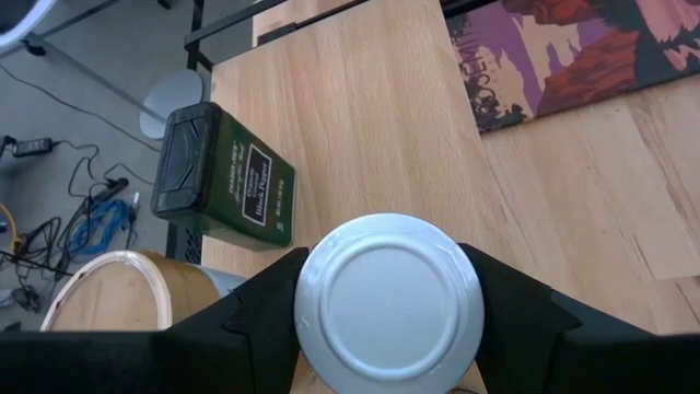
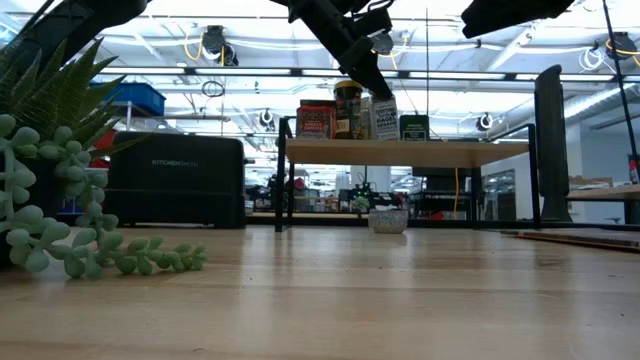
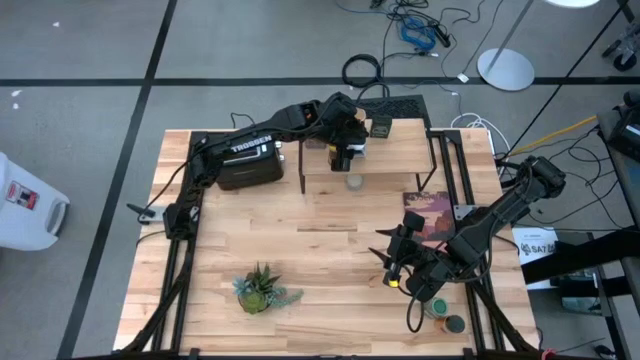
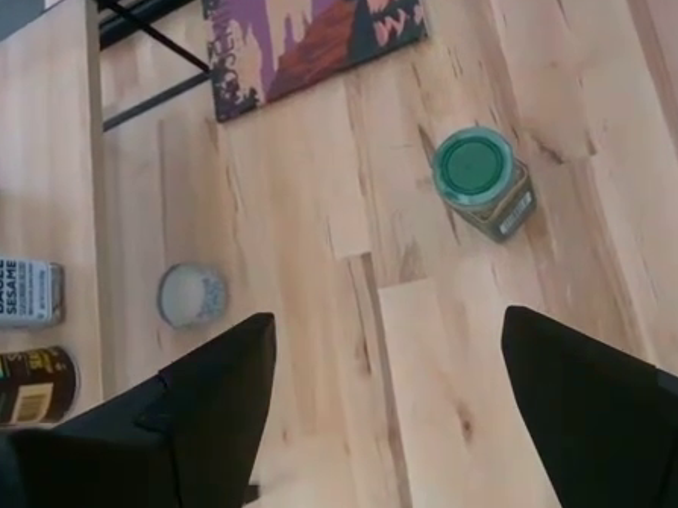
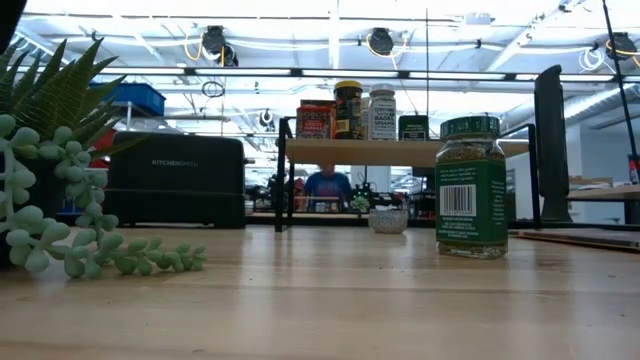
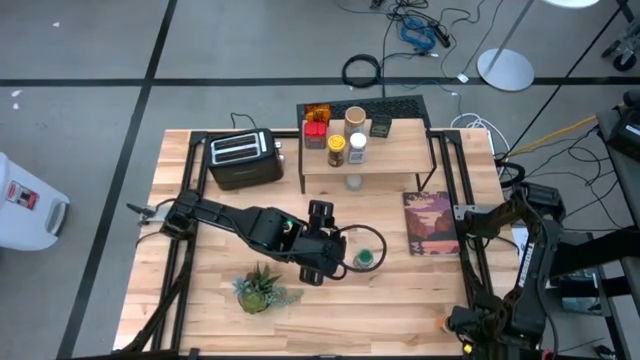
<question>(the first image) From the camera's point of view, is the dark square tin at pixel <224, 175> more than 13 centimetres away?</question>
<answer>yes</answer>
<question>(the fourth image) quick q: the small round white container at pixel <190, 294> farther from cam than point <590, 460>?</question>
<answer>yes</answer>
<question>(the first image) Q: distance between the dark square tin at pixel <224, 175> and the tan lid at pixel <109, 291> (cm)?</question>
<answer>7.3</answer>
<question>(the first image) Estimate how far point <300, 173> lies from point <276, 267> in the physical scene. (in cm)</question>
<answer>15.7</answer>
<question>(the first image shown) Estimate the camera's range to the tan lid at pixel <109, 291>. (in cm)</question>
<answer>11.3</answer>
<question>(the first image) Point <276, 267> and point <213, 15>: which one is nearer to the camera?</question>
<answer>point <276, 267></answer>
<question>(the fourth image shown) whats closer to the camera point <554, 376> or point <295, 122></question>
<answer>point <554, 376></answer>
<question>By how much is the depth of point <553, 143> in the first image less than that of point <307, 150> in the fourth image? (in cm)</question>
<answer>11.1</answer>
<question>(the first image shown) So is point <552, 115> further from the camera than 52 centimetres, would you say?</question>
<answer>no</answer>
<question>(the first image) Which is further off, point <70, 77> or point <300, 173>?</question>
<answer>point <70, 77></answer>
